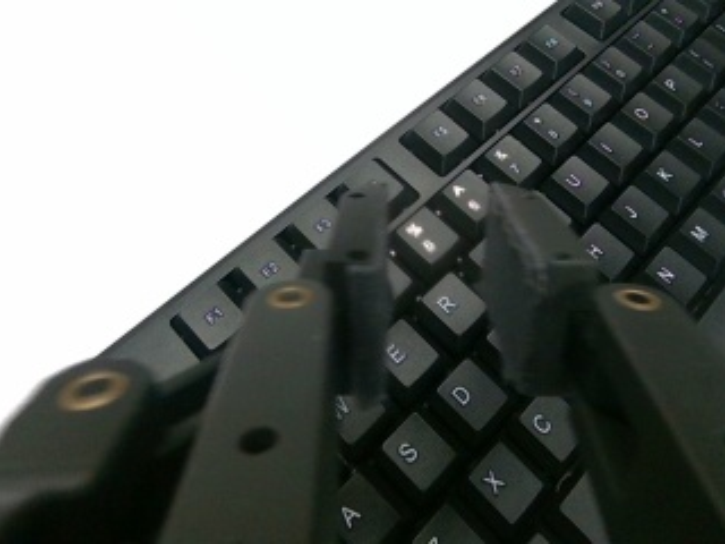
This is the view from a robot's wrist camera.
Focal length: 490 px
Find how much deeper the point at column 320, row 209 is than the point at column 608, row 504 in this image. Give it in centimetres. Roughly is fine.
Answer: 7
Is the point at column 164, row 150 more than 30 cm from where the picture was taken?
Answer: no
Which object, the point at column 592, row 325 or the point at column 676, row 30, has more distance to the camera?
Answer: point at column 676, row 30
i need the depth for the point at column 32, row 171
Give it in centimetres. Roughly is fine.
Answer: 17
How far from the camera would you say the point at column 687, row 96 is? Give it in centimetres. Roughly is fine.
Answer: 15
